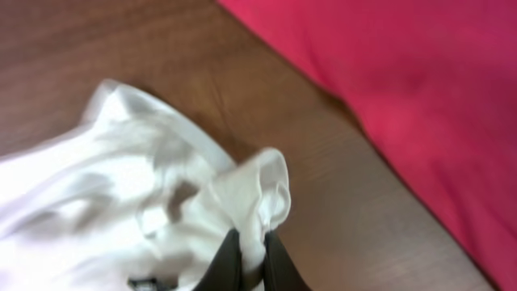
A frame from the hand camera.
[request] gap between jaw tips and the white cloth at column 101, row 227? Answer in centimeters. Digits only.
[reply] 12.0
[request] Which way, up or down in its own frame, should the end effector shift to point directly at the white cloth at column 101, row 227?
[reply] down
